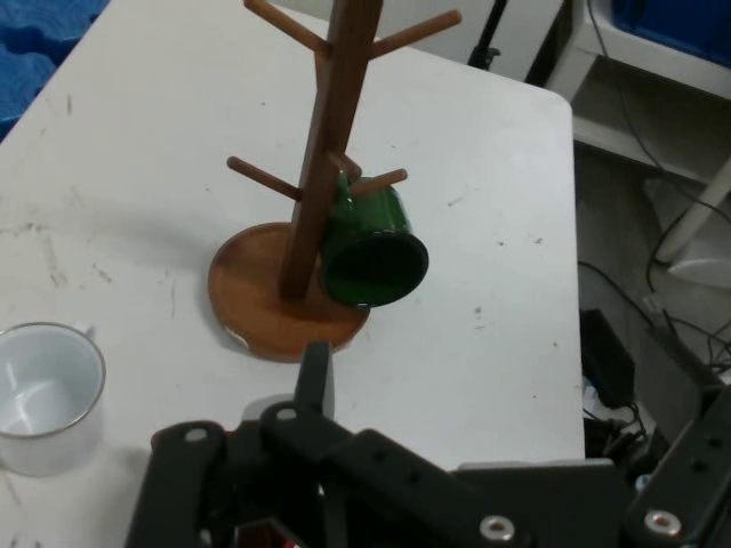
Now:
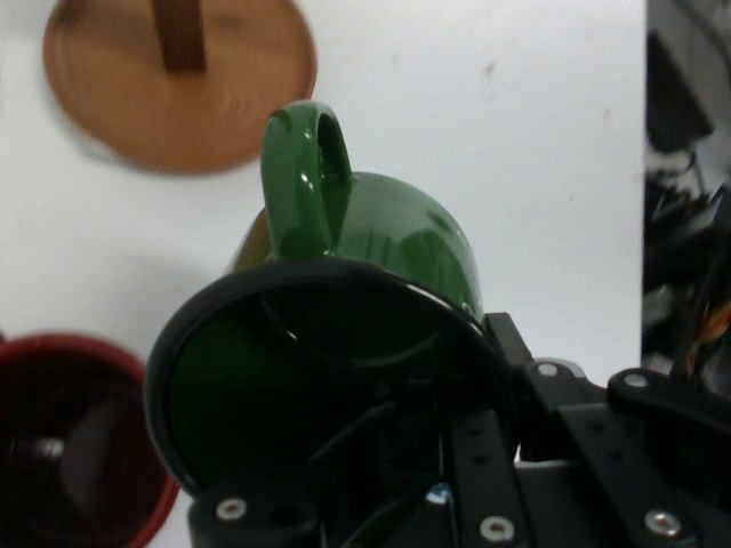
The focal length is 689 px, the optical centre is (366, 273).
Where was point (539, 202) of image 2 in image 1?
[514, 397]
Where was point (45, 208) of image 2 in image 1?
[195, 375]
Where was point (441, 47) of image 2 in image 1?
[447, 296]
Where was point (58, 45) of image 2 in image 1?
[218, 277]
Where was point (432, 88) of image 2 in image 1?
[441, 320]
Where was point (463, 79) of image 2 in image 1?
[461, 316]
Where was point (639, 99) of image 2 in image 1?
[576, 338]
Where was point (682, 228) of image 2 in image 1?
[627, 457]
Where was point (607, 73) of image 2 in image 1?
[554, 320]
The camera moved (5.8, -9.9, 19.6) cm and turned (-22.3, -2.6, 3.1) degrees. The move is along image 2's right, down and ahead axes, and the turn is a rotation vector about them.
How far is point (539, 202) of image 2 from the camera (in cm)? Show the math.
Match in image 1: (514, 397)
Lens distortion: small
Without the rotation = (514, 397) rotated by (22.3, 2.6, -3.1) degrees = (548, 116)
Parallax in y = 116 - 202 = -86 px
Pixels from centre = 116 - 273 = -157 px
Depth = (focal length * move down - pixels from centre * move ahead) / parallax = (689 * (-9.9) - (-157) * 19.6) / (-86) = (-6821.1 - (-3077.2)) / (-86) = -3743.9 / (-86) = 43.5 cm
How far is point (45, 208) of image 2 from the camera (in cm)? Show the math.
Match in image 1: (195, 375)
Lens distortion: small
Without the rotation = (195, 375) rotated by (22.3, 2.6, -3.1) degrees = (224, 112)
Parallax in x = 224 - 45 = 179 px
Pixels from centre = 224 - 366 = -142 px
Depth = (focal length * move right - pixels from centre * move ahead) / parallax = (689 * 5.8 - (-142) * 19.6) / 179 = (3996.2 - (-2783.2)) / 179 = 6779.4 / 179 = 37.9 cm
